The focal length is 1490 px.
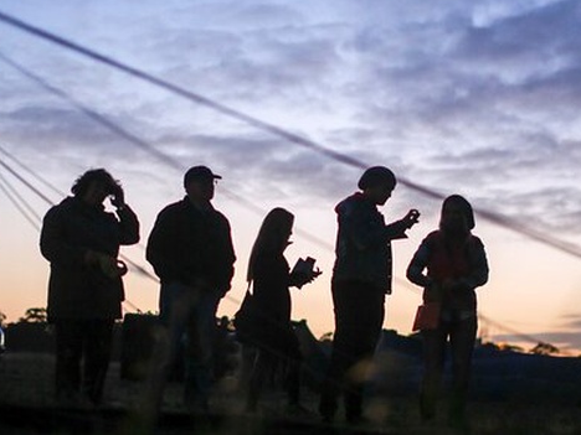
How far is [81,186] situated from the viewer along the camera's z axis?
1074cm

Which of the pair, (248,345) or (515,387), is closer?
(248,345)

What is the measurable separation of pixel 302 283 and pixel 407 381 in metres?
4.81

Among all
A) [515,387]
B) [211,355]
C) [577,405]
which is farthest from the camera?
[515,387]

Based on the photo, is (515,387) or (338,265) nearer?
(338,265)

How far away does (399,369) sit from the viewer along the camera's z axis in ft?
54.1

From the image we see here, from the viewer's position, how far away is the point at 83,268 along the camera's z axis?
1056cm

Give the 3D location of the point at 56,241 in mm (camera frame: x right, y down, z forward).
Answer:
(-1665, 167, 10630)

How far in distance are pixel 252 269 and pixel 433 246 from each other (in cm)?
150

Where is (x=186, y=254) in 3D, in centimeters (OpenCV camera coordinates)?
(-72, 26, 1038)

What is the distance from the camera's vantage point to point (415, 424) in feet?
28.4

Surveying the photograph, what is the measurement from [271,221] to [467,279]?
1.70m

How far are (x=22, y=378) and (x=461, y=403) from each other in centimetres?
532

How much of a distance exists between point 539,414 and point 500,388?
785 centimetres

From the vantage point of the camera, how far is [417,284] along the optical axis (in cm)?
1077

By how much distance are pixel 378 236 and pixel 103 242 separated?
200cm

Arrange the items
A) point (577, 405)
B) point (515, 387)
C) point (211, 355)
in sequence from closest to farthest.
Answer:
1. point (577, 405)
2. point (211, 355)
3. point (515, 387)

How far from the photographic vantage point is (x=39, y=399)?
7898 millimetres

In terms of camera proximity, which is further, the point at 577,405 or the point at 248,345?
the point at 248,345

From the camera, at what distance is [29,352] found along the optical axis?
127ft

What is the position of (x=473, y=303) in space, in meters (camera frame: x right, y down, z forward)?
(1.30, 0.61, 10.53)

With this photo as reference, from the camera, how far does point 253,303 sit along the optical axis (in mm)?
11469

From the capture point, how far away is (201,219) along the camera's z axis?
34.6ft
